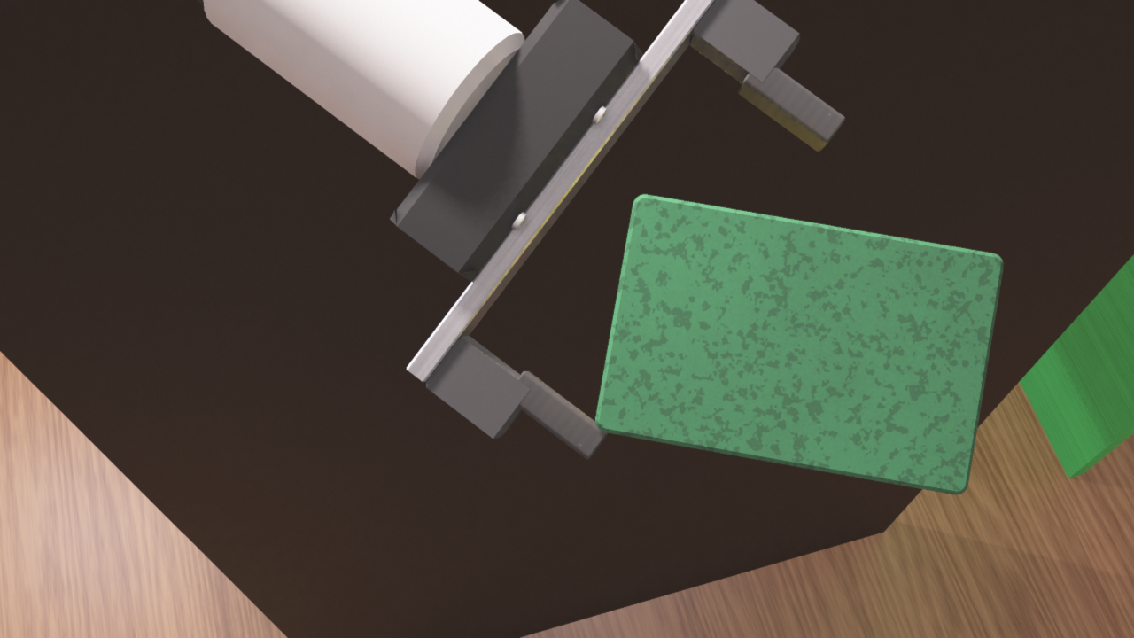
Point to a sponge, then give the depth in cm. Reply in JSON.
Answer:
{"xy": [800, 344], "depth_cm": 28.2}

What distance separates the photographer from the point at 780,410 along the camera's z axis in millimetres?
282

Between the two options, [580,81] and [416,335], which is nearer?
[580,81]

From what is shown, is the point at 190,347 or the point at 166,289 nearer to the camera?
the point at 166,289

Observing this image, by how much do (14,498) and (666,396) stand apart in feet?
4.434

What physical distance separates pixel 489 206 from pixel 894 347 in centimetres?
10.6

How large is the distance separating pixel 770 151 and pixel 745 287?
0.902ft

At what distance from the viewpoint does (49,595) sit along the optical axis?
136.5 centimetres

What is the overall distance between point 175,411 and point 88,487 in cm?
92.2

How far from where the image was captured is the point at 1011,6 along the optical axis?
0.495 metres

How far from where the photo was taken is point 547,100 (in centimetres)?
29.2

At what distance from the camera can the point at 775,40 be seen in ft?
0.975

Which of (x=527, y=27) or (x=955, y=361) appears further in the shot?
(x=527, y=27)

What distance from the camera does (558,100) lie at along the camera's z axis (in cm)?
29.2

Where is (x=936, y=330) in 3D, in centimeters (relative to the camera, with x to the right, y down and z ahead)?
(9.0, 0.3, 28.1)

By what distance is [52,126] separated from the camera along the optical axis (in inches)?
15.53

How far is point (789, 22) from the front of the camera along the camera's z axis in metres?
0.461

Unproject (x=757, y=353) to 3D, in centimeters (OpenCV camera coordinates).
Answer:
(4.7, 0.8, 28.3)
